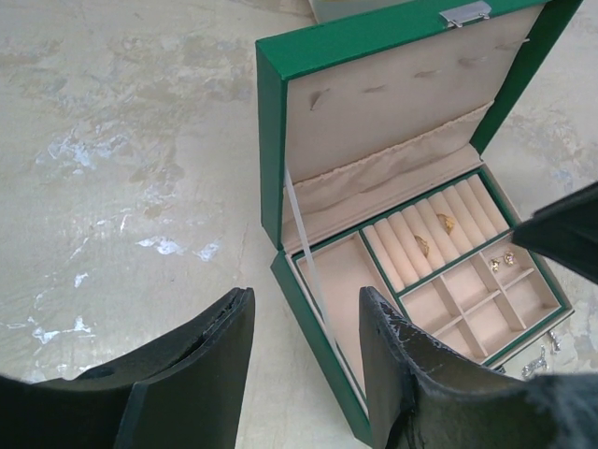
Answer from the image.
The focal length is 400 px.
Input: Going by the picture, should the charm @ (445, 220) be shifted right or left to make it more off-centre?
Output: right
Input: If someone said the charm @ (445, 220) is farther from the camera than the box lid @ (385, 79), would they be right or wrong?
Output: right
